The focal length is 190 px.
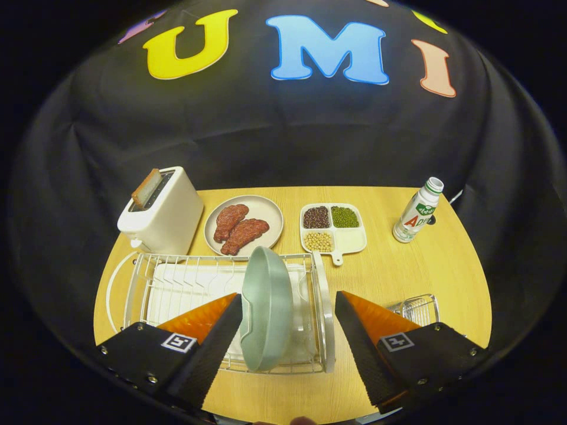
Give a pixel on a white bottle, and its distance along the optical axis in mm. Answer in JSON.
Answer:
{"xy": [417, 211], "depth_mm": 333}

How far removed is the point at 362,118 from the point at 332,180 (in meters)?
0.280

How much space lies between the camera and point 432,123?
453 mm

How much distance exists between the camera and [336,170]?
2.109 feet

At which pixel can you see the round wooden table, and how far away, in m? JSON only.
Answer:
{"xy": [441, 265], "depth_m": 0.348}

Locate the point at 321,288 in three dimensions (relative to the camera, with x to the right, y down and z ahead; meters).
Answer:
(0.049, 0.115, 0.233)

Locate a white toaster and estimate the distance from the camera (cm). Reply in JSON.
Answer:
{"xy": [163, 212], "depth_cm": 34.5}

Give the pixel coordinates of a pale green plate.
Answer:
(266, 307)

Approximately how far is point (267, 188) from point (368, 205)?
0.310m

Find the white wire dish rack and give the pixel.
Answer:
(175, 283)

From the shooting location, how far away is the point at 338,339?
270mm

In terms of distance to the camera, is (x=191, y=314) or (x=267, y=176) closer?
(x=191, y=314)

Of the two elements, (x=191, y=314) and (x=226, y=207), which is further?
(x=226, y=207)

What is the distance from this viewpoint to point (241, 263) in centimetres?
39.1

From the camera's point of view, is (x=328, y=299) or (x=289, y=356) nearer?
(x=328, y=299)

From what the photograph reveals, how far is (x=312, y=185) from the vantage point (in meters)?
0.692

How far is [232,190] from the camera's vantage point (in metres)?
0.596

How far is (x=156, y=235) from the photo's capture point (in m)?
0.324

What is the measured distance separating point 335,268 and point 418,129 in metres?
0.595

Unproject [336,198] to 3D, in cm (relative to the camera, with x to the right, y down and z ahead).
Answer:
(15.1, -4.7, 54.0)

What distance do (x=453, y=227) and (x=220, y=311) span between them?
0.653 metres

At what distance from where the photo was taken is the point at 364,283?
0.352m

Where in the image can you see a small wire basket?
[416,308]
